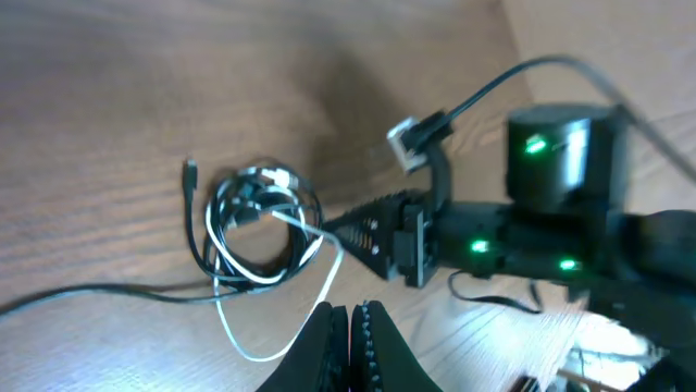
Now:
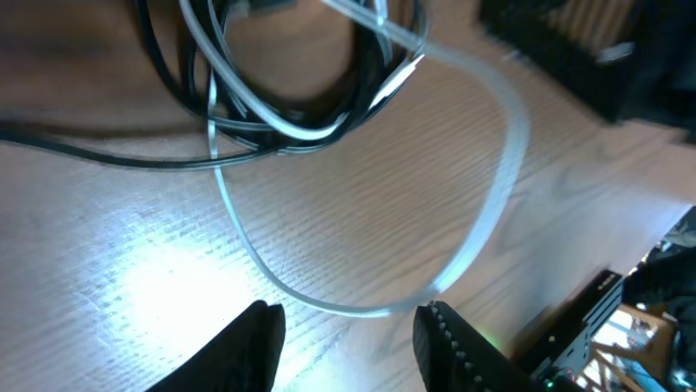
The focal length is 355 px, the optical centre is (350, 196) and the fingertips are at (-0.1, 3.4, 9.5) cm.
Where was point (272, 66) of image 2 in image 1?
[246, 248]
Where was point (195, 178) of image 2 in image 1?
[206, 309]
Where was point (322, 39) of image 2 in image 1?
[272, 233]
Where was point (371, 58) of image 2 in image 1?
[299, 240]
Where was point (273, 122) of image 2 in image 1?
[247, 274]
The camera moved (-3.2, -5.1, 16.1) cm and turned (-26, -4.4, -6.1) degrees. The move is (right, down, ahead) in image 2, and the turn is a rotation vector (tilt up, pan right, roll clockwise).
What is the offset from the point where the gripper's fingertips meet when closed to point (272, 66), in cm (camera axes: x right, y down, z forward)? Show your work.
Match in image 1: (246, 248)
Lens distortion: small
Corrected for the turn = (246, 248) rotated by (26, 4.4, 6.1) degrees = (275, 73)
Parallax in y = 73 − 66 = 7 px, too small to triangulate
Depth ≈ 16.7 cm
Right of the camera = (x − centre x) × depth / focal length = (272 − 350) × 16.7 / 355 = -3.7 cm
Down from the camera = (y − centre y) × depth / focal length = (66 − 196) × 16.7 / 355 = -6.1 cm
From the fingertips = (right, down, depth) − fingertips = (-3.7, -6.1, 16.7) − (-0.1, 3.4, 9.5) = (-3.6, -9.5, 7.2) cm
Between the fingers? no
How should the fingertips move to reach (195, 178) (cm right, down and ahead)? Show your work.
Match in image 1: (206, 309)
Lens distortion: small
Corrected for the turn = (206, 309) rotated by (26, 4.4, 6.1) degrees = (239, 130)
Parallax in y = 130 − 178 = -48 px
Pixels from centre = 130 − 196 = -66 px
Depth = (focal length × move down − pixels from centre × move ahead) / parallax = (355 × (-5.1) − (-66) × 16.1) / (-48) = (-1810.5 − (-1062.6)) / (-48) = -747.9 / (-48) = 15.6 cm
Right of the camera = (x − centre x) × depth / focal length = (195 − 350) × 15.6 / 355 = -6.8 cm
Down from the camera = (y − centre y) × depth / focal length = (178 − 196) × 15.6 / 355 = -0.8 cm
From the fingertips = (right, down, depth) − fingertips = (-6.8, -0.8, 15.6) − (-0.1, 3.4, 9.5) = (-6.7, -4.2, 6.1) cm
Between the fingers? no
